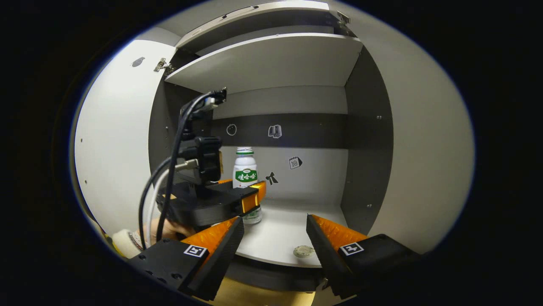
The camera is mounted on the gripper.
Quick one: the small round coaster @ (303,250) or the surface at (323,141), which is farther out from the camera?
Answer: surface at (323,141)
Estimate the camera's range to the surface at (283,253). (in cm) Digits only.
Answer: 19
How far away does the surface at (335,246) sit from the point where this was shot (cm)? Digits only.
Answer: 7
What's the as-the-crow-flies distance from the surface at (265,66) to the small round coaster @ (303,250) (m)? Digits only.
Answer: 0.47
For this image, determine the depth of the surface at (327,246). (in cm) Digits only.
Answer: 8
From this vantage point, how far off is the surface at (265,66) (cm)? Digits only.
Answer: 26
